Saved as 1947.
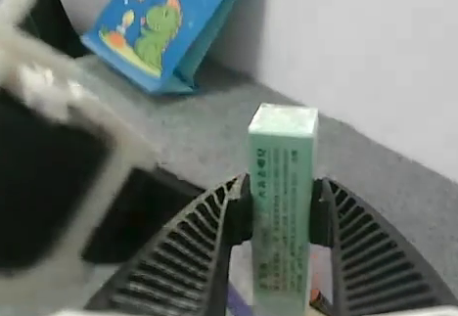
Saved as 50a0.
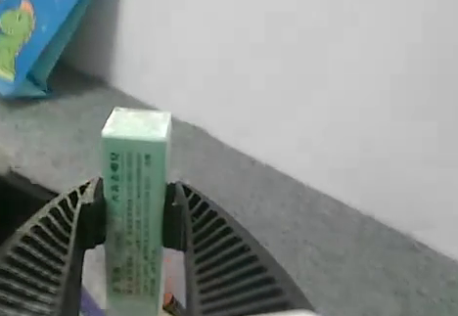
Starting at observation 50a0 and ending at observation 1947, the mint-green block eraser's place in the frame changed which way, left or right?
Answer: right
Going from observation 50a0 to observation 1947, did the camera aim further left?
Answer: yes
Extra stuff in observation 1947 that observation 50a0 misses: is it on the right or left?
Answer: left
